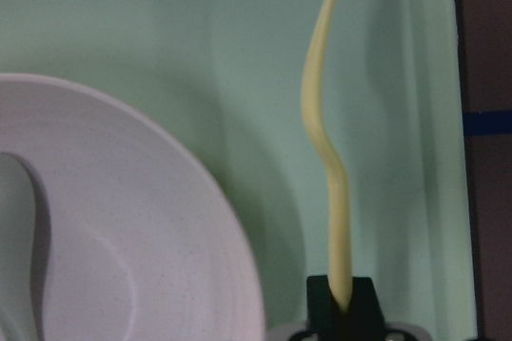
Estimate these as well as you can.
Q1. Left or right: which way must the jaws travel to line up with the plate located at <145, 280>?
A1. left

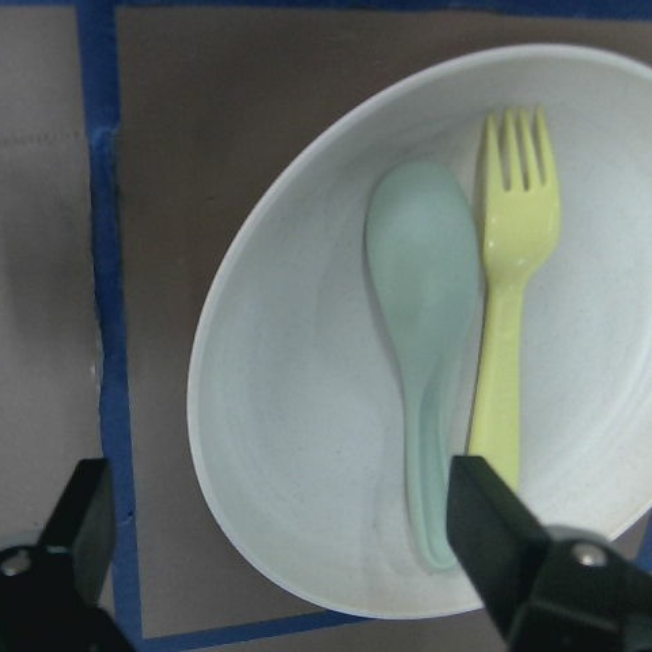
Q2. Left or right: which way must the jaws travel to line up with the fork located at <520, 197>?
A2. right

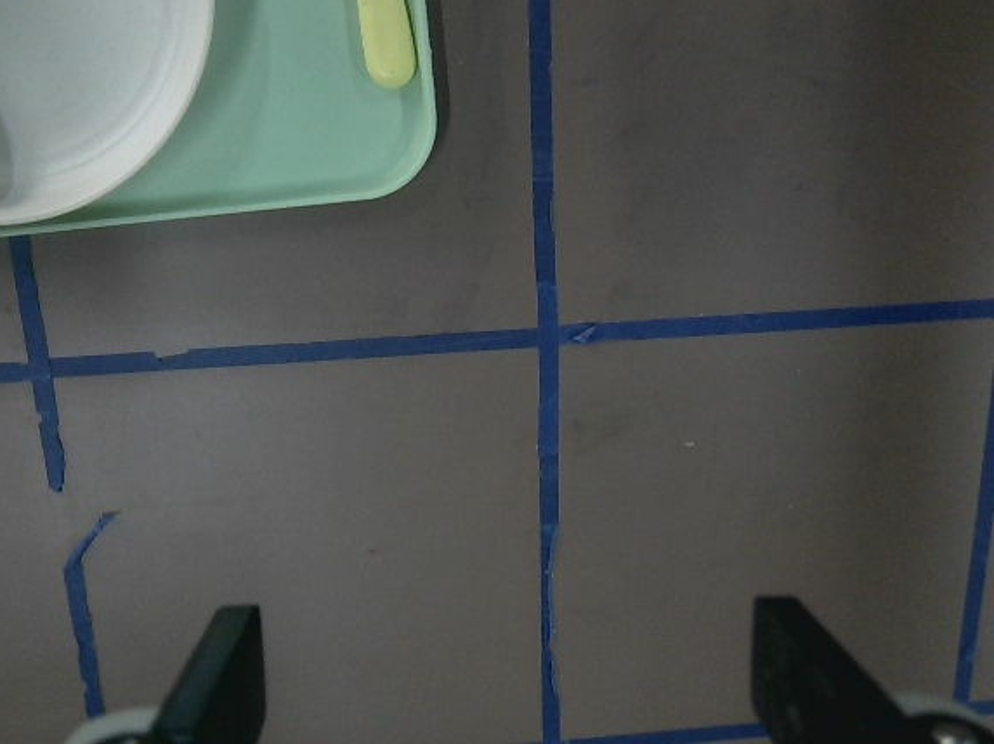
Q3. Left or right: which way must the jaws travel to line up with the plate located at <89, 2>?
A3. left

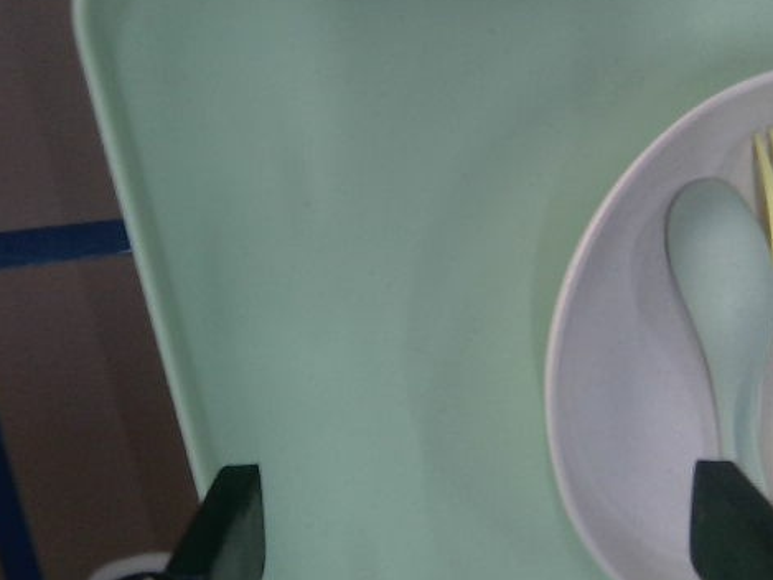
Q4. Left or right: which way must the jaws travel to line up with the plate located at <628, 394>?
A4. right

